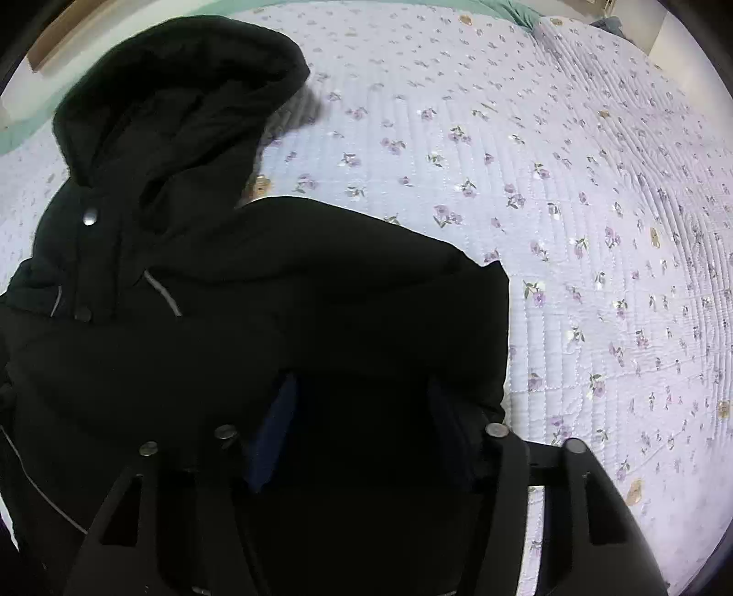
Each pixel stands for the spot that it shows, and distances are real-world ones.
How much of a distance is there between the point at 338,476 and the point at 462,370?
0.072 metres

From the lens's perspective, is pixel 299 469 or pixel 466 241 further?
pixel 466 241

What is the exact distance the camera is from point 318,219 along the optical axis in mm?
137

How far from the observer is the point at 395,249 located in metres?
0.134

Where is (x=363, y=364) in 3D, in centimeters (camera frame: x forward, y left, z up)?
(12.3, 0.0, -2.5)

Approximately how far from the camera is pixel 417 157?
17.8cm

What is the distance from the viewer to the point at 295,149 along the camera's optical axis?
7.06 inches

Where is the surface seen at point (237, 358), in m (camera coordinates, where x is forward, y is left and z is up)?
(0.123, 0.060, -0.024)

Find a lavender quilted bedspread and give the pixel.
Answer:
(595,193)

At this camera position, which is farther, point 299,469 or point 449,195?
point 449,195

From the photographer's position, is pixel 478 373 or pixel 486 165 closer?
pixel 478 373

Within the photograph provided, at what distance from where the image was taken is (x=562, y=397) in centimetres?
13.1

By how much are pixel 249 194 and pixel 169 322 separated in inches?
3.90

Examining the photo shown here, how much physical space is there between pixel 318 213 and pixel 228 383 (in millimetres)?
96

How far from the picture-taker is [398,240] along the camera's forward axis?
0.136 meters

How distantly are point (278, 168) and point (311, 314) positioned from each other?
11.7cm

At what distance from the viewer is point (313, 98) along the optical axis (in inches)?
7.72

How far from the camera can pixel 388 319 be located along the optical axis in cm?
12.5
